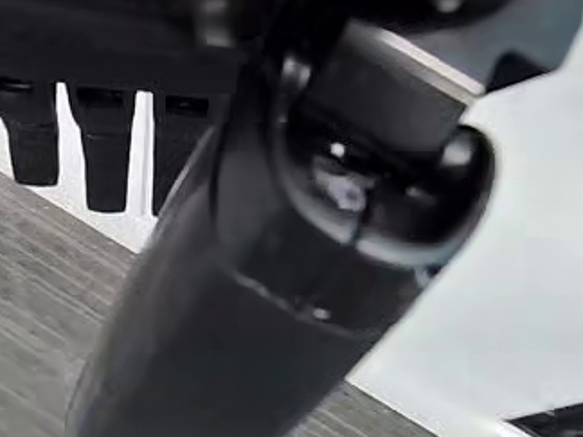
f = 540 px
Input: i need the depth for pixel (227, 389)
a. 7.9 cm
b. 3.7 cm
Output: a
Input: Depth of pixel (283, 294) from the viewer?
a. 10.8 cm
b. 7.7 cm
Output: b
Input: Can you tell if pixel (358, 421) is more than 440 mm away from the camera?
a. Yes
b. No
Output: a
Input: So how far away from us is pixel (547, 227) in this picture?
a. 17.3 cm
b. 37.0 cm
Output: b
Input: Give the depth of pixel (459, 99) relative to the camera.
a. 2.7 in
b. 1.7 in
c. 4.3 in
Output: a
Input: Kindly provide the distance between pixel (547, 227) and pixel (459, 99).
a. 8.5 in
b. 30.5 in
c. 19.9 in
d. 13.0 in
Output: d
